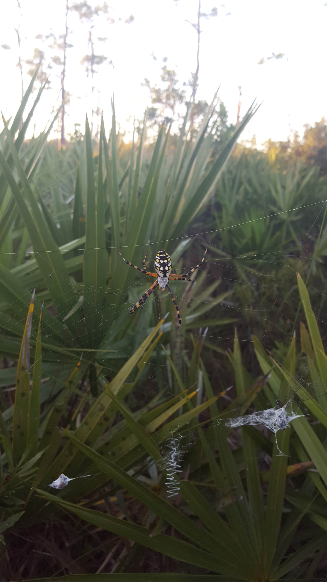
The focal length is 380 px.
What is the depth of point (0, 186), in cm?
25.6
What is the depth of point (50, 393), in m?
0.263
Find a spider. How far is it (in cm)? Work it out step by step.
Position in the image: (161, 276)
Opposite edges: (130, 308), (206, 249)
Size in pixels = √((206 - 130)² + (308 - 249)²) = 96 px
Physical size ≈ 7.0 cm
Depth = focal length × physical size / size in pixels = 380 × 7.0 / 96 = 27.7 cm
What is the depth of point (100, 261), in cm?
25.7
